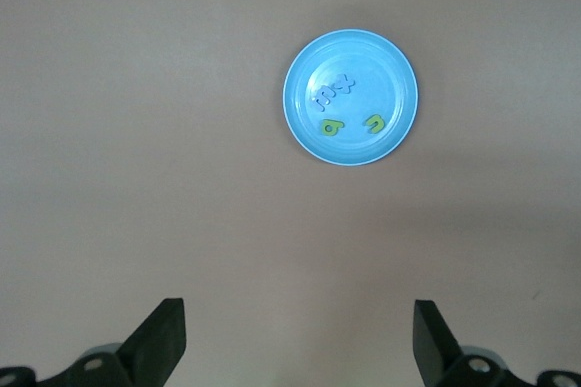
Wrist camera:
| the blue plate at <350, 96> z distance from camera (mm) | 593 |
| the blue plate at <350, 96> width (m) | 0.199 |
